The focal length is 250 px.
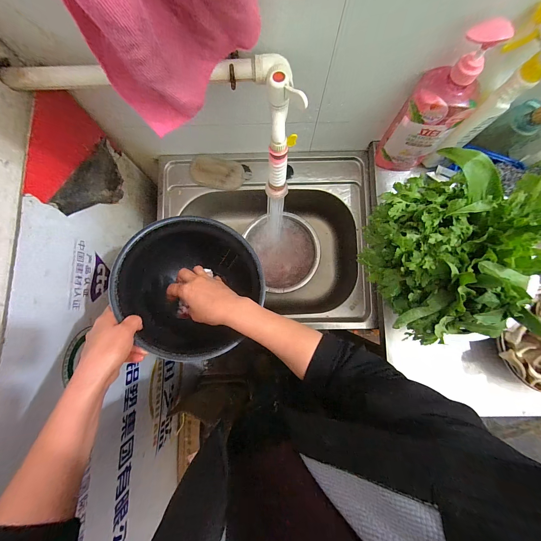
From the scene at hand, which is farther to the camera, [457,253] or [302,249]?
[302,249]

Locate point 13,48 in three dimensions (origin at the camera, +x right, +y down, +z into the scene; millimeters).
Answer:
(-347, -299, 338)

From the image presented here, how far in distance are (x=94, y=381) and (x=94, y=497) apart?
0.404m

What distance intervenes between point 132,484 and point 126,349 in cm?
55.2

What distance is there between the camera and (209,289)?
0.376 metres

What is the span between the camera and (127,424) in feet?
1.953

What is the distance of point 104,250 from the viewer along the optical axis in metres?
0.501

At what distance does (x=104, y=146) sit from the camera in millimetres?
490

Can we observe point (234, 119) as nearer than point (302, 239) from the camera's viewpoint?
Yes

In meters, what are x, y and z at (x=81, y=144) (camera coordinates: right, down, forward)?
(-0.324, -0.217, 0.431)

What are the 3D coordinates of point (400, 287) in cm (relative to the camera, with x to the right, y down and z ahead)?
(21.7, 2.8, 41.8)

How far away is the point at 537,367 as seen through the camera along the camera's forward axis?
46.7 cm

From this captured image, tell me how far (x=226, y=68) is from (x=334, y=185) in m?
0.358

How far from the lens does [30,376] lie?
0.348 m

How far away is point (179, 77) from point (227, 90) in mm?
258

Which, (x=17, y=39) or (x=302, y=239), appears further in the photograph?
(x=302, y=239)

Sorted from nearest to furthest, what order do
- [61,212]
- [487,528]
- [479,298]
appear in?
1. [487,528]
2. [479,298]
3. [61,212]

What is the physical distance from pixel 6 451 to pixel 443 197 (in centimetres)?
69.3

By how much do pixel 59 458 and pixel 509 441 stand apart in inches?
77.03

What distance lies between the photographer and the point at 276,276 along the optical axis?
0.665 meters

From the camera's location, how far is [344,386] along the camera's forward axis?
315 mm

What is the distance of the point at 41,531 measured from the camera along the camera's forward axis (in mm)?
226

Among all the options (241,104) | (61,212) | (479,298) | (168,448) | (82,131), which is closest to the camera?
(479,298)
